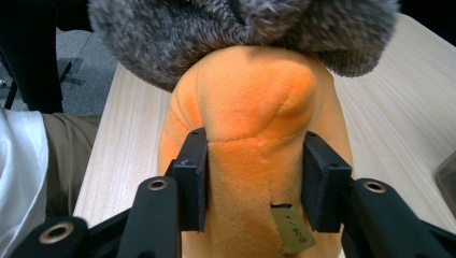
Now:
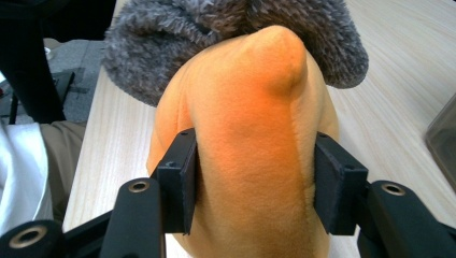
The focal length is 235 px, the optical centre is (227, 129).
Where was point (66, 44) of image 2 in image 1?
[66, 33]
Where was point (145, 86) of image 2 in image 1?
moved
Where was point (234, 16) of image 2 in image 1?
moved
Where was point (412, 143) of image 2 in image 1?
[423, 180]
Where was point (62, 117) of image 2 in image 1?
[61, 109]
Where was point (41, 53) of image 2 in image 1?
[52, 40]
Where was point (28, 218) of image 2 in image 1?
[21, 213]
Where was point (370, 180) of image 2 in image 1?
hidden
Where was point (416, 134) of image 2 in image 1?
[427, 172]
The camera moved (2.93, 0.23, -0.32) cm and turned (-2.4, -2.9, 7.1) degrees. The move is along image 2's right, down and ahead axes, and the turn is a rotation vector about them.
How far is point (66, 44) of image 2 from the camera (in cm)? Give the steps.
Same point in image 1: (66, 33)
Lens distortion: small
Corrected for the turn = (66, 33) rotated by (2.4, 2.9, -7.1) degrees = (70, 45)
Disparity in x = 70 - 66 = 4 px, too small to triangulate
Depth ≈ 151.7 cm
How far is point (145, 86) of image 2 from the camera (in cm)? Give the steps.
Same point in image 1: it moved, so can't triangulate
Depth ≈ 14.7 cm
